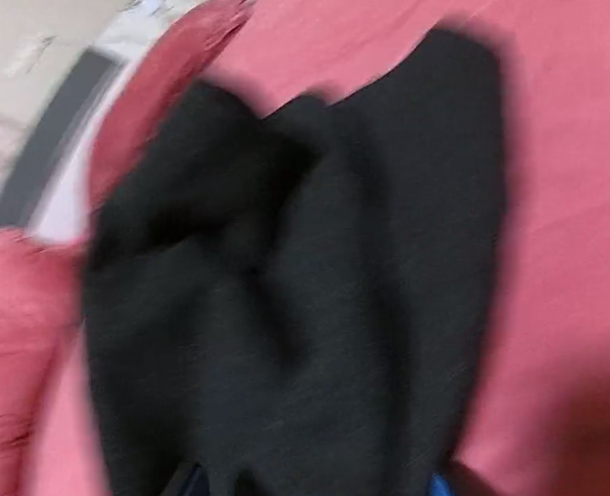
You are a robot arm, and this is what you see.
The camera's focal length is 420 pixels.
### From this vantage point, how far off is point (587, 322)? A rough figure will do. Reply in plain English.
I'd estimate 107 mm.

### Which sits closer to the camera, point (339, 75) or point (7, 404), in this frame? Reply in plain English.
The nearer one is point (339, 75).

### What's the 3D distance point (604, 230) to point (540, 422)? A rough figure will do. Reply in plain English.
I get 70 mm.

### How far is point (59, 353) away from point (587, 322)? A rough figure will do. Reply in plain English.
My estimate is 960 mm.

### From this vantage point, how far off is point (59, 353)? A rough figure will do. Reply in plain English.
Somewhere near 802 mm.

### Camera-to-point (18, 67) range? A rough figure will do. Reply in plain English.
Point (18, 67) sits about 1538 mm away.

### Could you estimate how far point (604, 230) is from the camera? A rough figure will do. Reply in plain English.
It's about 118 mm away.

